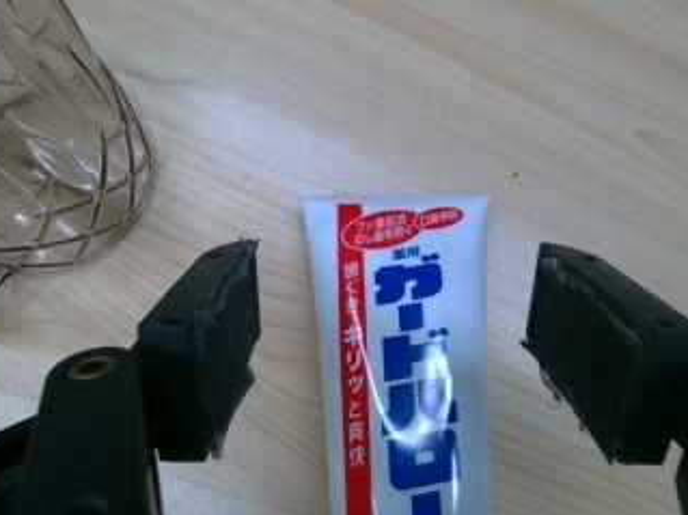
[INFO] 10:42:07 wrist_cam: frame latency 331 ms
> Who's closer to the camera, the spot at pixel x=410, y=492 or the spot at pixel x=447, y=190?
spot at pixel x=410, y=492
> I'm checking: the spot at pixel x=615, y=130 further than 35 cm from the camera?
no
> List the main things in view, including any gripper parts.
Toothpaste tube, clear glass, black gripper jaws, wooden surface
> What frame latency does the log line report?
The log line reports a frame latency of 331 ms.
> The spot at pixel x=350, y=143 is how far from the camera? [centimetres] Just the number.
16.8
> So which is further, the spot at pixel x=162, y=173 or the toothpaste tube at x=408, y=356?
spot at pixel x=162, y=173
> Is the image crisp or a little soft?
A little soft
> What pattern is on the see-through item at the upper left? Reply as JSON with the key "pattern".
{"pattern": "criss-cross lines"}
